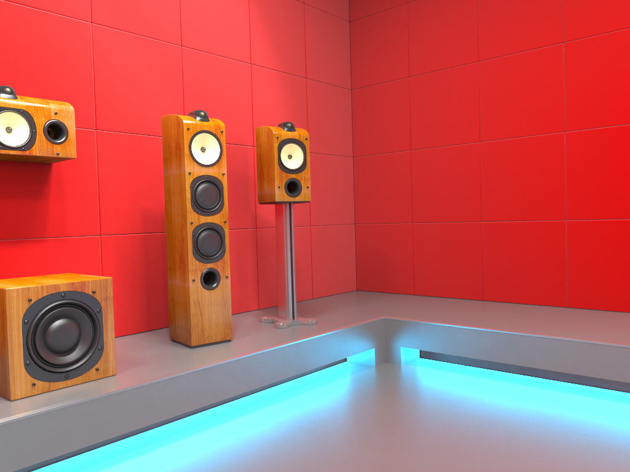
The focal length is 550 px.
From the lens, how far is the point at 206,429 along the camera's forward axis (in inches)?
82.8

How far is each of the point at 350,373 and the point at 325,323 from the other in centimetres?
29

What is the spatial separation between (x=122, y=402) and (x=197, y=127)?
118 cm

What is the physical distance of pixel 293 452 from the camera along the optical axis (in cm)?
188

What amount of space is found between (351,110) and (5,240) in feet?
8.39

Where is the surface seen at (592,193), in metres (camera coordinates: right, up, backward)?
(1.53, 0.24, -3.00)

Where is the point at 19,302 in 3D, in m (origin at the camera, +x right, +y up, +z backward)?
(-0.95, -0.21, -1.75)

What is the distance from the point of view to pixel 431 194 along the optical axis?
12.0ft

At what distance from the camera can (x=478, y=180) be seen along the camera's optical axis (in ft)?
11.3

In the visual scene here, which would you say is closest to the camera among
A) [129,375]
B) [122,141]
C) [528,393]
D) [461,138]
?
[129,375]

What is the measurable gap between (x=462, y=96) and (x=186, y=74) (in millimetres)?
1717

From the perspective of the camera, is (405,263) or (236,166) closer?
(236,166)

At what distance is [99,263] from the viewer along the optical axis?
2.59 metres

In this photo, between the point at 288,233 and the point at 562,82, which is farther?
the point at 562,82

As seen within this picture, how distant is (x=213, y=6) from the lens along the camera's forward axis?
3.09 meters

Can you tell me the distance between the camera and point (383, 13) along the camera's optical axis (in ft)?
12.6

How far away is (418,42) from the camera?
3674mm

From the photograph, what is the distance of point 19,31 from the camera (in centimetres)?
232

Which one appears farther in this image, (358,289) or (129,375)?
(358,289)

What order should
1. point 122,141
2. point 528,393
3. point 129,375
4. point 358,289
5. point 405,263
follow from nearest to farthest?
point 129,375 < point 528,393 < point 122,141 < point 405,263 < point 358,289

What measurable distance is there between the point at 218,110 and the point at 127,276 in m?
1.08

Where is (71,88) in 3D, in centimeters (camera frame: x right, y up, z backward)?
(-111, 67, -249)

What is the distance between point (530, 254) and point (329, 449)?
193 centimetres
